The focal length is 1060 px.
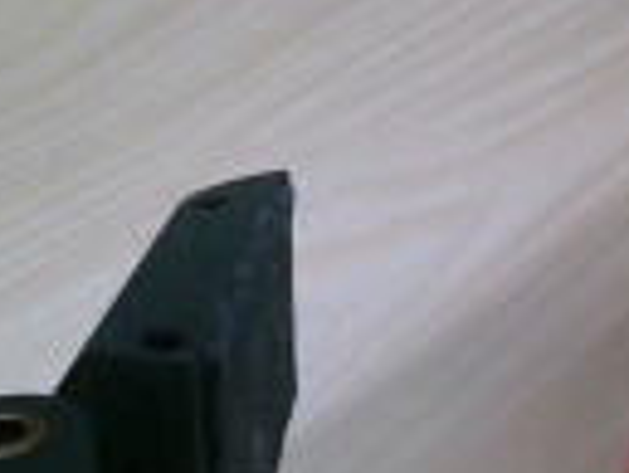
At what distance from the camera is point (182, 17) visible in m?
0.327

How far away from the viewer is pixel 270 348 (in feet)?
0.338

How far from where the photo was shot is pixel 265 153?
299mm

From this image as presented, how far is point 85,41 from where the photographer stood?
319mm

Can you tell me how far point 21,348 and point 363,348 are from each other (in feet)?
0.267

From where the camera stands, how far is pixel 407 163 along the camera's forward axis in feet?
0.983

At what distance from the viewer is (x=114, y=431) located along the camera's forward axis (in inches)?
3.20

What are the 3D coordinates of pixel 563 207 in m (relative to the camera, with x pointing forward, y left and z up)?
(0.294, -0.071, 0.008)

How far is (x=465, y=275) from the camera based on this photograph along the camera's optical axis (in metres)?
0.279

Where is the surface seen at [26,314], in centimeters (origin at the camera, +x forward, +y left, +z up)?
(26.7, 6.8, -1.9)

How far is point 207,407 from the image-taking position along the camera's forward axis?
8.1cm

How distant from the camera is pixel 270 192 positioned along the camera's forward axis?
0.114 m

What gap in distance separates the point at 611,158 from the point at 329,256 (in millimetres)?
92

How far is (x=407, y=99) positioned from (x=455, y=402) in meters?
0.099

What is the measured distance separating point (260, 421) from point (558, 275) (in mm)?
198

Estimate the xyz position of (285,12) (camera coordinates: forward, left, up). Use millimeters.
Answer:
(331, 8, 69)

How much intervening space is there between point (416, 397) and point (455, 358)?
0.015 meters
